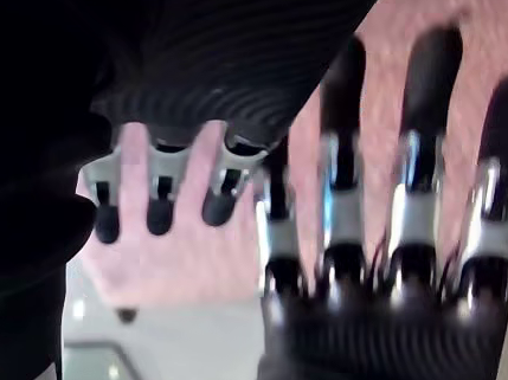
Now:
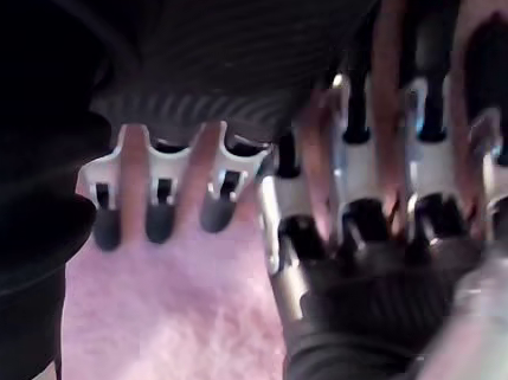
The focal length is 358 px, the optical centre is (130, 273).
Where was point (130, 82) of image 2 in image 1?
on the gripper
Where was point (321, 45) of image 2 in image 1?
on the gripper
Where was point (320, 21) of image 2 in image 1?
on the gripper
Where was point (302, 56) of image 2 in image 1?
on the gripper
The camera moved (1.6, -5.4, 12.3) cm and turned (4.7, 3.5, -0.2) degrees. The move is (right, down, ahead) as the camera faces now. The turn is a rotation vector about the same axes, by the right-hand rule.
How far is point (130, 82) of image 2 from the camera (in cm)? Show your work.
In image 1: it moves with the camera, so can't triangulate
Depth by eye ≈ 6.8 cm
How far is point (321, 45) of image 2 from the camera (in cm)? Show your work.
In image 1: it moves with the camera, so can't triangulate
Depth by eye ≈ 6.6 cm
